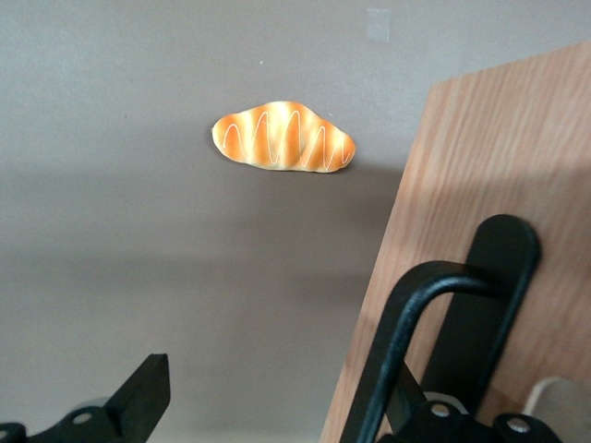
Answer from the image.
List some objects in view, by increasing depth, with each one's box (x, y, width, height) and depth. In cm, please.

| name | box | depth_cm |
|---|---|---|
| wooden door | [321, 42, 270, 401] | 13.9 |
| orange bread toy | [212, 102, 144, 71] | 31.6 |

